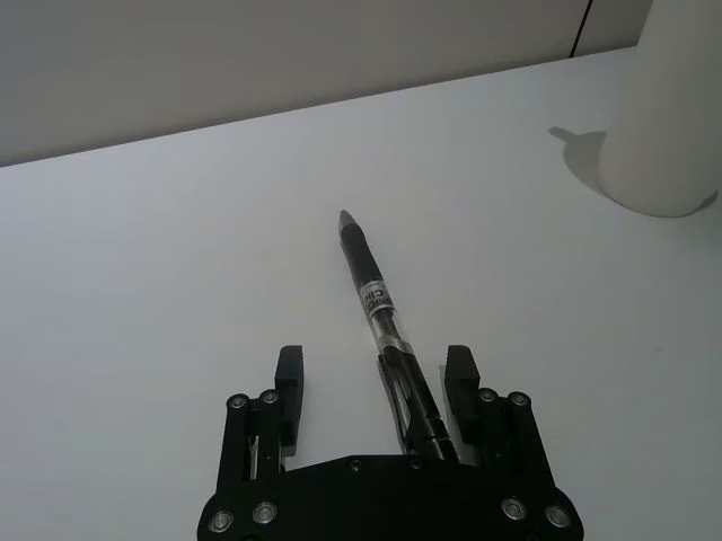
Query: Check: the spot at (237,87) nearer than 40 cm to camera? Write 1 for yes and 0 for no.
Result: 1
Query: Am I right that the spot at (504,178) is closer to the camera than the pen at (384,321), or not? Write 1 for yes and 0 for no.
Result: 0
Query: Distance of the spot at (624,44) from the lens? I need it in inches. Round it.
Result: 18 in or so.
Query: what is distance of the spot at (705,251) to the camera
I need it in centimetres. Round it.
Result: Close to 23 cm.
